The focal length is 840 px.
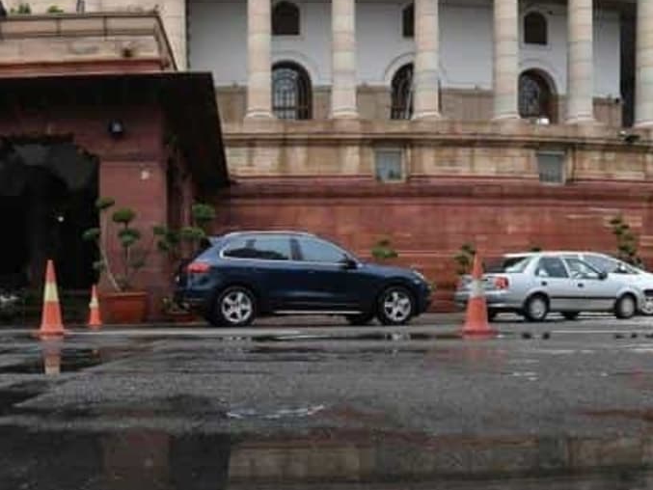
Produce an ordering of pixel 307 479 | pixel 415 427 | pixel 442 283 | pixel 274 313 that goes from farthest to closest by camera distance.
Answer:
pixel 442 283, pixel 274 313, pixel 415 427, pixel 307 479

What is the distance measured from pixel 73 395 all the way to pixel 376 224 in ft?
95.7

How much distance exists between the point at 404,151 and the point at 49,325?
25.1 meters

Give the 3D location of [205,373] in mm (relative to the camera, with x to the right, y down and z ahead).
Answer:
(-1048, 1113, 7214)

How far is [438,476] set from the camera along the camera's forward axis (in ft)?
11.6

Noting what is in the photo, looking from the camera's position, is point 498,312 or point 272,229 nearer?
point 498,312

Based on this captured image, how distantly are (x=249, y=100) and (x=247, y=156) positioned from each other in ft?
10.7

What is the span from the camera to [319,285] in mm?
15547

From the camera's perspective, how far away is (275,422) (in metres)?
4.75

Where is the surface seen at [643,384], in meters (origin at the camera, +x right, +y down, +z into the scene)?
(2.37, 1.05, 6.68)

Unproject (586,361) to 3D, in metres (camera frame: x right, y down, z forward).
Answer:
(2.50, 1.13, 8.54)

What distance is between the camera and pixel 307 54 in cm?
4287

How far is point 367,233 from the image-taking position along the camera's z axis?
34.6 metres

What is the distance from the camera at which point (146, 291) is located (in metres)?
17.6

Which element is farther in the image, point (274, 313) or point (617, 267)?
point (617, 267)

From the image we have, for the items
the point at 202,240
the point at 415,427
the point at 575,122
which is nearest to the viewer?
the point at 415,427

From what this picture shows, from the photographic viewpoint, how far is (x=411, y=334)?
12.9 meters

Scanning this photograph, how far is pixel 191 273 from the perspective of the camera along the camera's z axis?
15161 mm

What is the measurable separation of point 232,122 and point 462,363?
28698 millimetres

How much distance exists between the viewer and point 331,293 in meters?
15.6

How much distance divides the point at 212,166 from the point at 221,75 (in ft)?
50.4

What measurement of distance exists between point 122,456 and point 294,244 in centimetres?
1184

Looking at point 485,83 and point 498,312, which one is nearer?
point 498,312
